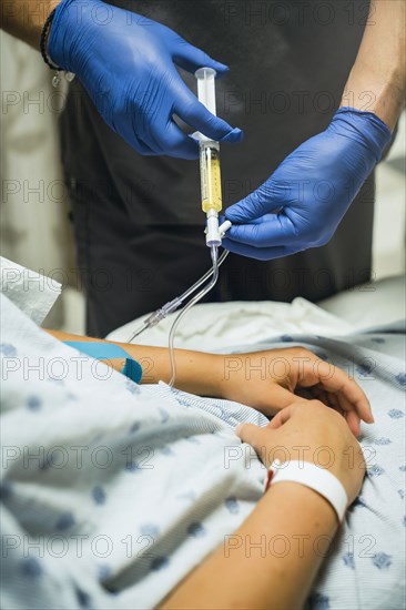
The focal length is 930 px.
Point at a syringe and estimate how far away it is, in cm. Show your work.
Position in the image: (209, 161)
Edge pixels: (204, 68), (213, 245)
Size in pixels = sqrt((213 - 204)^2 + (245 - 68)^2) = 177 px
Physical size: about 16.1 cm
Distance from the camera = focal length * physical size / size in pixels = 930 * 16.1 / 177 = 84.6 cm
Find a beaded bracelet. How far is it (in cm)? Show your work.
Position in the image: (46, 53)
Edge pixels: (47, 17), (59, 83)
Size in pixels = sqrt((59 - 47)^2 + (83 - 17)^2) = 67 px
Physical size: about 7.1 cm
Distance from the camera = focal length * physical size / size in pixels = 930 * 7.1 / 67 = 98.6 cm
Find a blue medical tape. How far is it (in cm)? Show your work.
Position in the image: (109, 355)
Edge pixels: (66, 341), (141, 370)
Size in pixels = sqrt((141 - 66)^2 + (370 - 341)^2) = 80 px
Physical size: about 6.6 cm
Distance from the camera = focal length * physical size / size in pixels = 930 * 6.6 / 80 = 76.7 cm
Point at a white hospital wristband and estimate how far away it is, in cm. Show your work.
Position in the image: (311, 481)
Edge pixels: (271, 464), (347, 499)
Size in pixels = sqrt((347 - 271)^2 + (499 - 464)^2) = 84 px
Physical size: about 6.1 cm
Distance from the camera = focal length * physical size / size in pixels = 930 * 6.1 / 84 = 67.5 cm
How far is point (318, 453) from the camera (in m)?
0.690
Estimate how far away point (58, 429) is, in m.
0.621
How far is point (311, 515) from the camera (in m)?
0.649
